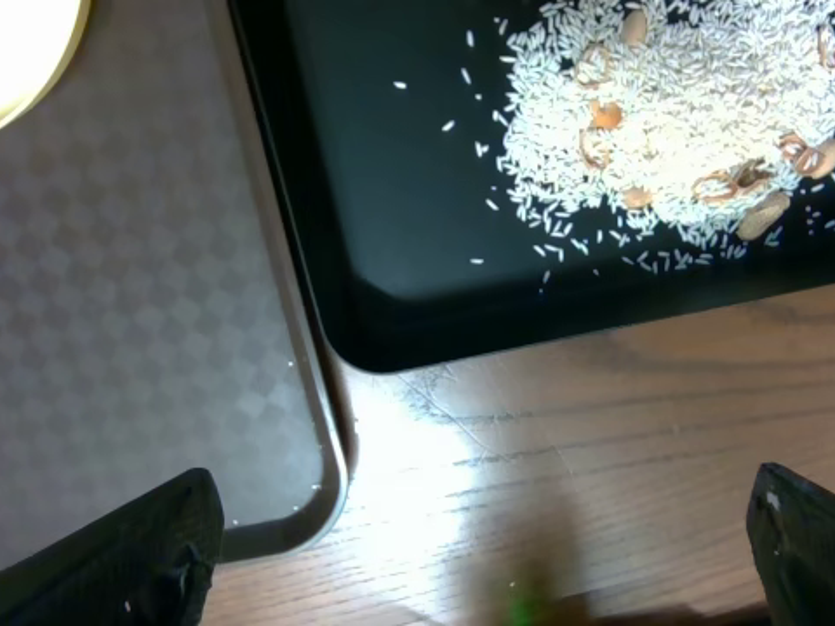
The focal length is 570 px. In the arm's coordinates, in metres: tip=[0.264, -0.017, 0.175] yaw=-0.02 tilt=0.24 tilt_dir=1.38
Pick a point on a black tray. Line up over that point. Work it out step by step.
Black tray: at (383, 179)
Where the gripper would land: (459, 309)
Offset right in the image ≈ -0.036 m
Offset up in the image ≈ 0.062 m
Image right, in the arm's axes = (cos(yaw), sin(yaw)) = (cos(-0.02), sin(-0.02)) = (1.000, -0.020)
Image up, in the arm's axes = (-sin(yaw), cos(yaw)) = (0.020, 1.000)
Move = offset right × image right + offset up × image up = -0.036 × (1.000, -0.020) + 0.062 × (0.020, 1.000) = (-0.035, 0.063) m
Goal = tip + move = (0.264, -0.017) + (-0.035, 0.063) = (0.229, 0.046) m
Distance to move = √((-0.035)² + 0.063²) = 0.072 m
Lined up before the move (within 0.02 m)? 0.072 ≥ 0.02, so no
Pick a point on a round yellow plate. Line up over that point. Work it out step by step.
Round yellow plate: at (0, 44)
Where the gripper would land: (459, 309)
Offset right in the image ≈ -0.198 m
Offset up in the image ≈ 0.117 m
Image right, in the arm's axes = (cos(yaw), sin(yaw)) = (cos(-0.02), sin(-0.02)) = (1.000, -0.020)
Image up, in the arm's axes = (-sin(yaw), cos(yaw)) = (0.020, 1.000)
Move = offset right × image right + offset up × image up = -0.198 × (1.000, -0.020) + 0.117 × (0.020, 1.000) = (-0.196, 0.121) m
Goal = tip + move = (0.264, -0.017) + (-0.196, 0.121) = (0.068, 0.104) m
Distance to move = √((-0.196)² + 0.121²) = 0.230 m
Lined up before the move (within 0.02 m)? 0.230 ≥ 0.02, so no
